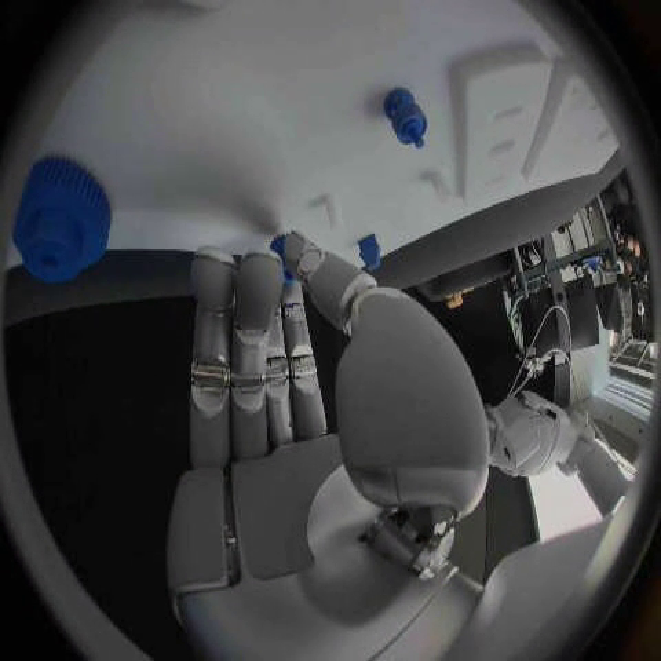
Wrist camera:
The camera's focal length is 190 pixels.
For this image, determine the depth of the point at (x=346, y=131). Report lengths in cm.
about 6.4 centimeters
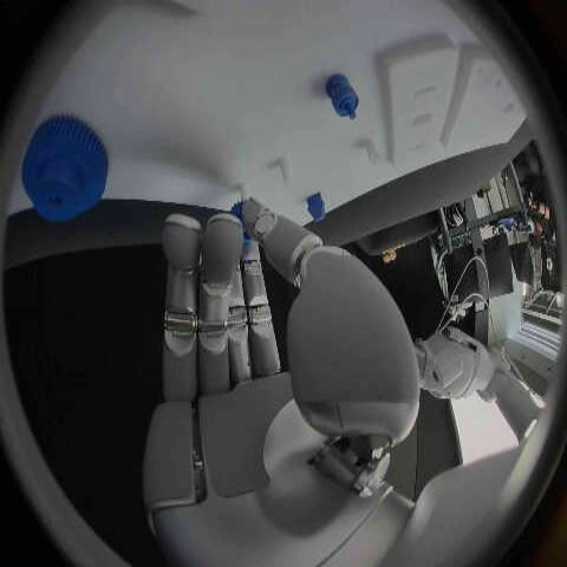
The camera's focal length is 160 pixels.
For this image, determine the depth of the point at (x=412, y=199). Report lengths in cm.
about 25.4 centimeters
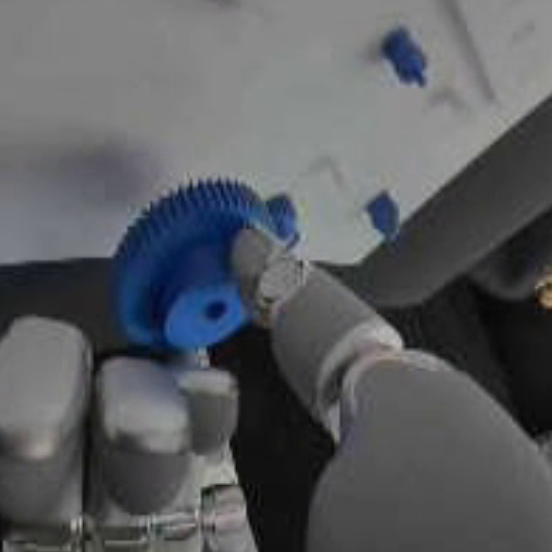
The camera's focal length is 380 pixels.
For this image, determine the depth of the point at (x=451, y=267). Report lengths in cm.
about 58.3 centimeters
